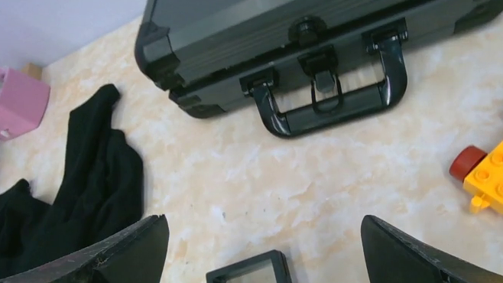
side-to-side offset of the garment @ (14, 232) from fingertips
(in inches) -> Probably 13.3 in left.
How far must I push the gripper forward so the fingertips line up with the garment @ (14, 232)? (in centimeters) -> Around 14.4 cm forward.
